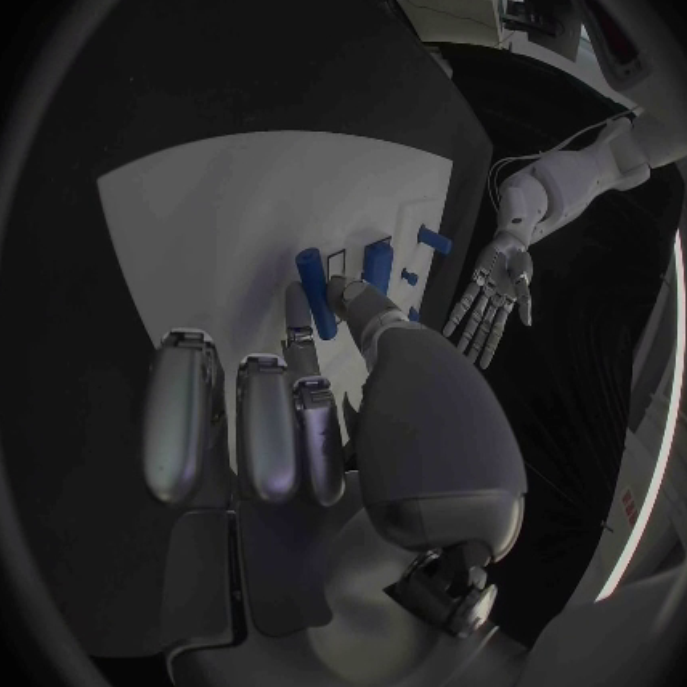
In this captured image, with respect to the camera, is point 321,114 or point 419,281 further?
point 419,281

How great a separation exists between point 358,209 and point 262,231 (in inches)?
3.49

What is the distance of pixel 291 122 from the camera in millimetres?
98

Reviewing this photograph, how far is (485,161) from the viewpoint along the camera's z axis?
434mm

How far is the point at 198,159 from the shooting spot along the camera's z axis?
2.89 inches

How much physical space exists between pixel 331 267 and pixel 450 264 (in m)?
0.45

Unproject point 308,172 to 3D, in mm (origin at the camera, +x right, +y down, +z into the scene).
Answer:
(-22, -88, 122)

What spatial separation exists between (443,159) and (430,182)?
49 mm

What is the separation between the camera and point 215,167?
82 millimetres

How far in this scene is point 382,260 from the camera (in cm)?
17.2

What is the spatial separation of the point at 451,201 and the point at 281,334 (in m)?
0.37

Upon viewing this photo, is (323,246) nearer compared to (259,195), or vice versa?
(259,195)

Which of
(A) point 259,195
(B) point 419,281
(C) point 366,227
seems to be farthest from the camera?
(B) point 419,281

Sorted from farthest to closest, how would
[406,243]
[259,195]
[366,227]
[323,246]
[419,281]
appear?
1. [419,281]
2. [406,243]
3. [366,227]
4. [323,246]
5. [259,195]

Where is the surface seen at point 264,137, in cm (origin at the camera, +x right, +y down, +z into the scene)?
(-4.3, -8.9, 9.2)

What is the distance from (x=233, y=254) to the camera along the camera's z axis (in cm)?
10.9

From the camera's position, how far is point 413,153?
19.2cm

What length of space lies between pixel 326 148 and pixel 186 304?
117 mm

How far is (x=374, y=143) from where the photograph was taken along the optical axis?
15.0 centimetres

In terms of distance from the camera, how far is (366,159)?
0.496ft

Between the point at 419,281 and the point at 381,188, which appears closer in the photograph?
the point at 381,188

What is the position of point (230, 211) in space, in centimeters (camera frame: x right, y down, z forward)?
(-6.0, -5.6, 9.7)

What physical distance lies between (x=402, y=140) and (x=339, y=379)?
0.729 ft
